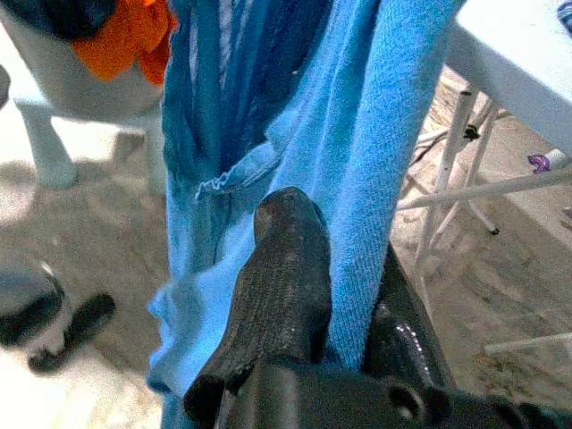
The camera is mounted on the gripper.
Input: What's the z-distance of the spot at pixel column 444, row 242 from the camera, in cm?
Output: 113.8
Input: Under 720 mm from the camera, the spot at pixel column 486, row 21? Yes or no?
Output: Yes.
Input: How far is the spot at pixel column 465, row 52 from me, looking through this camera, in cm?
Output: 36.2
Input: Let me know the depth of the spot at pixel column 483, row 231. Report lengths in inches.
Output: 47.4
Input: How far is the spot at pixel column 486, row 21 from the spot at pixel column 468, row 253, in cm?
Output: 92.1
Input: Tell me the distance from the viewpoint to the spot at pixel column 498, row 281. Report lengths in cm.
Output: 112.2
